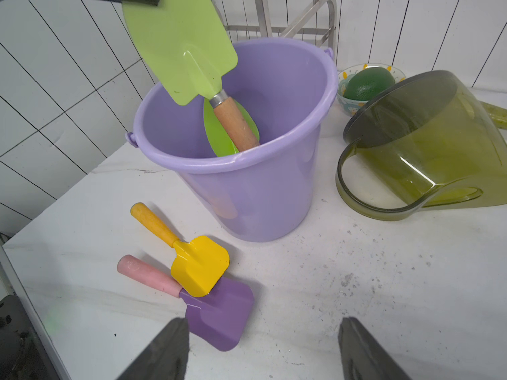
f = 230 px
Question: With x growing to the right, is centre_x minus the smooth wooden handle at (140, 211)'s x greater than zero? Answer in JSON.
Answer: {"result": "yes"}

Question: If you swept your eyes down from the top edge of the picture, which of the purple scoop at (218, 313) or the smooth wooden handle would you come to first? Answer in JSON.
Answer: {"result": "the smooth wooden handle"}

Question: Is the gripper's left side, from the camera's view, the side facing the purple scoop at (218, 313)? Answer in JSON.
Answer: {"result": "yes"}

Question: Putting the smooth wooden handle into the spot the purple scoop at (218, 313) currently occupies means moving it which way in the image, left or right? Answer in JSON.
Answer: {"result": "right"}

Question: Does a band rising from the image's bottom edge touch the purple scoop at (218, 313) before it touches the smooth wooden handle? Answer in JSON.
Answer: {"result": "yes"}

